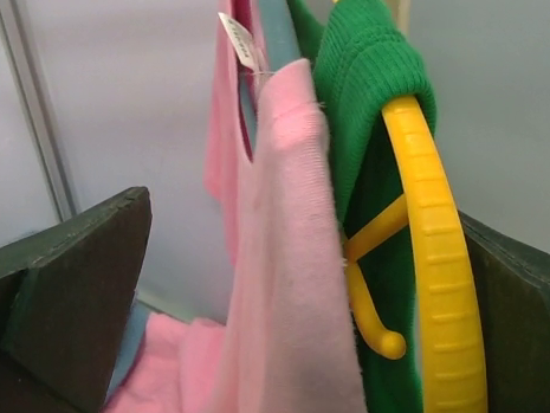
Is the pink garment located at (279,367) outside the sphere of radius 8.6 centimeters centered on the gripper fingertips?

nope

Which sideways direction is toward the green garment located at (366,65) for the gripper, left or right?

right

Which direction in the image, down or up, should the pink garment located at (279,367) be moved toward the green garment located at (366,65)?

up

